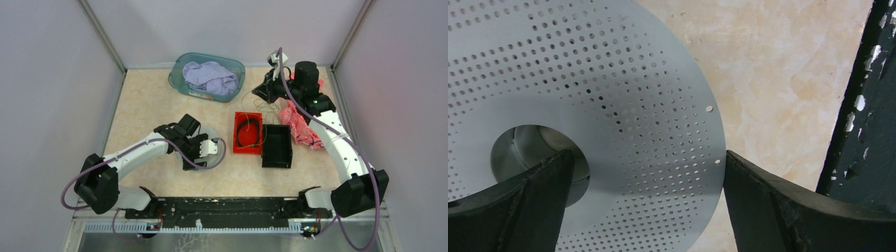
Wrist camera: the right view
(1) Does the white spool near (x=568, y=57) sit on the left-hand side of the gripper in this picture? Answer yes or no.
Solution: Yes.
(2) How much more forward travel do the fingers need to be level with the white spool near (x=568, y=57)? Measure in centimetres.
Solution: 1.5 centimeters.
